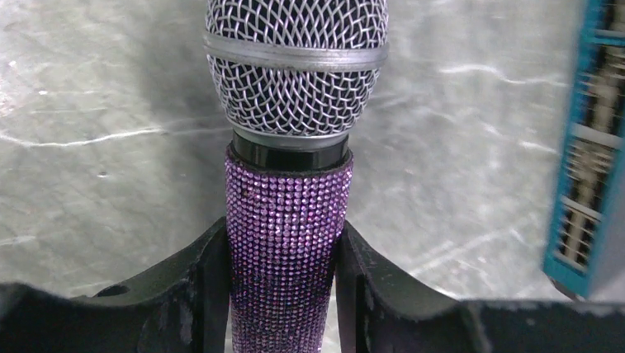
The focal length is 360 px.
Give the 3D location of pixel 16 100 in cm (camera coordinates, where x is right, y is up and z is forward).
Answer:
(-10.0, 2.6, 11.6)

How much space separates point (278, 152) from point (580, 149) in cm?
26.3

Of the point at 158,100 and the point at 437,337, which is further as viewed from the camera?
the point at 158,100

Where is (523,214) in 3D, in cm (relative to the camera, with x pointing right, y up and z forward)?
(17.4, -3.1, 29.6)

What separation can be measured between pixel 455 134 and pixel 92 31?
0.192 m

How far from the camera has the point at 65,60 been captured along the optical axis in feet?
0.386

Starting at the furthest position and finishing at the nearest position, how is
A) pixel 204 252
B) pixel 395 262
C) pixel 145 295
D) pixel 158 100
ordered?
pixel 395 262 > pixel 158 100 > pixel 204 252 > pixel 145 295

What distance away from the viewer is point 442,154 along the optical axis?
222 mm

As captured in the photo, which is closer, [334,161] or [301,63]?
[301,63]

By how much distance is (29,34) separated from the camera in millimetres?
111

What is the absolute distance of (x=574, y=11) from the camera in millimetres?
221

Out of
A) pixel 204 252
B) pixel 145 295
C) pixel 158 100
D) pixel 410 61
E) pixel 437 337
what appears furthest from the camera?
pixel 410 61

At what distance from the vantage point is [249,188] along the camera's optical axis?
0.103 meters

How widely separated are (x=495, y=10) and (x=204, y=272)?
0.652 feet

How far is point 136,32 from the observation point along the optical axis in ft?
0.406

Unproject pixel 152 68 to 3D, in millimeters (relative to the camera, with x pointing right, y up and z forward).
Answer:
(-59, 40, 130)

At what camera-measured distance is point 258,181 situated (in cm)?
10.0

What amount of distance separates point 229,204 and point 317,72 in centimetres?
5.2

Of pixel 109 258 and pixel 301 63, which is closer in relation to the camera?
pixel 301 63

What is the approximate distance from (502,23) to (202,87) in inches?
6.55

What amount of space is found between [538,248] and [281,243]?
32.0 centimetres

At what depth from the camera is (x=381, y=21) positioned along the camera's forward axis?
0.090 m

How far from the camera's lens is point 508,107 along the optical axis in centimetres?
23.2
